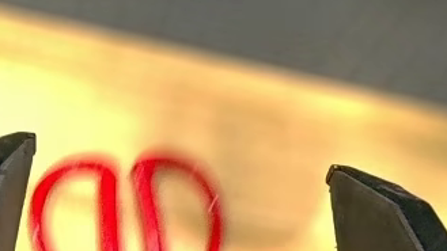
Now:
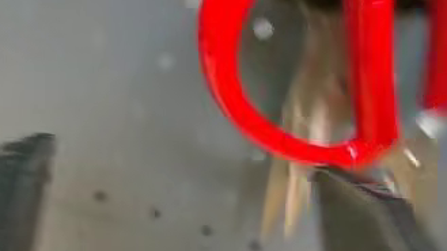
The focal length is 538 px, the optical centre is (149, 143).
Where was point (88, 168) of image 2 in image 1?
out of view
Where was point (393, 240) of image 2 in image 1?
on the gripper
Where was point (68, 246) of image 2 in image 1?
out of view
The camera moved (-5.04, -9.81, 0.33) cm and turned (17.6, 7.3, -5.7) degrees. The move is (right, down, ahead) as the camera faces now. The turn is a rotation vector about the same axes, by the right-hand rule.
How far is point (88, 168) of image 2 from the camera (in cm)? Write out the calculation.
Same point in image 1: out of view, so can't triangulate
Depth by eye ~ 21.7 cm
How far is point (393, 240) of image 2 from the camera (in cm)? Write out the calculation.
Same point in image 1: it moves with the camera, so can't triangulate
Depth by eye ~ 9.5 cm
